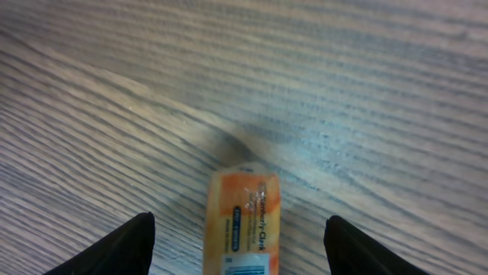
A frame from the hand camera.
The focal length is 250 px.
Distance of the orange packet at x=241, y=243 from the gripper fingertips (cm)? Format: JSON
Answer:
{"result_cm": 1.4}
